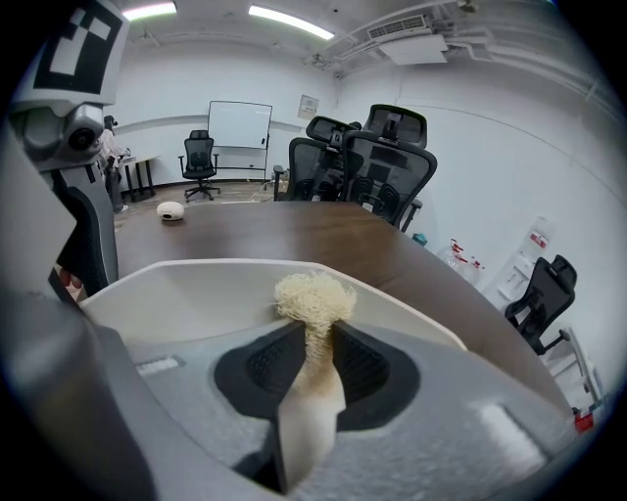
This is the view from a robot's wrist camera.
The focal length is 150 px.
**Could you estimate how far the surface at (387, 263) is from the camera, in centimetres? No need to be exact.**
I'd estimate 30 centimetres.

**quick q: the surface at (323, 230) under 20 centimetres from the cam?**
no

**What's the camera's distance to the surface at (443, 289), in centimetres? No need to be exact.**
It's 26 centimetres away.

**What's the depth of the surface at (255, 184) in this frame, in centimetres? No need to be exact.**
Around 301 centimetres.

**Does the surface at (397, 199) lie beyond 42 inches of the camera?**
no

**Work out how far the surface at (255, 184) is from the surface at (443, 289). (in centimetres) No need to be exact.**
Around 351 centimetres.

